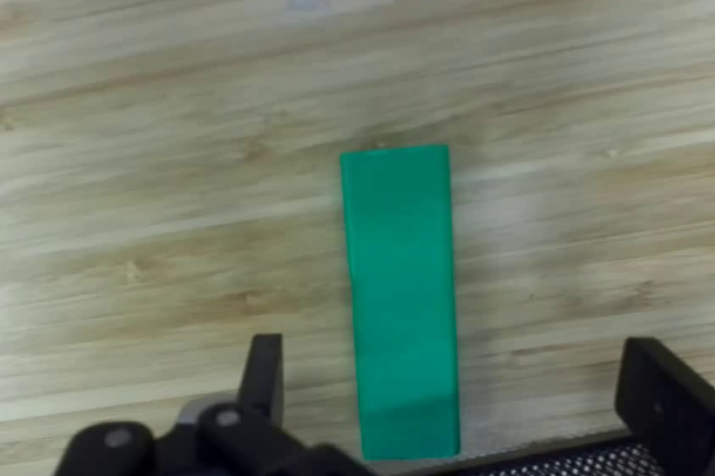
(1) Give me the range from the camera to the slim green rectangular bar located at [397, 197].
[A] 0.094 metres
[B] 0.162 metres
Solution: [B] 0.162 metres
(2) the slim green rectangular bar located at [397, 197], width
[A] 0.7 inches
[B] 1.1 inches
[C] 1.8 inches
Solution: [B] 1.1 inches
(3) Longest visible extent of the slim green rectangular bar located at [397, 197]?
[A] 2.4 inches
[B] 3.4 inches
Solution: [B] 3.4 inches
